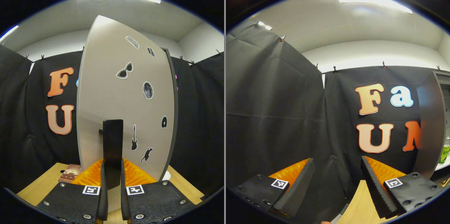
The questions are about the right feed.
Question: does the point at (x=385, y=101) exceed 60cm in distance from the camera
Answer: Yes

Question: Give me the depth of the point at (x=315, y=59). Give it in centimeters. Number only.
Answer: 188.8

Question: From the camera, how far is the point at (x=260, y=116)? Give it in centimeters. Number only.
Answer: 35.7

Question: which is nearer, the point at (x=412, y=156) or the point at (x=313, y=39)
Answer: point at (x=412, y=156)

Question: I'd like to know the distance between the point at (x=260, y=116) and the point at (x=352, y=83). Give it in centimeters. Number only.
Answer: 91.6

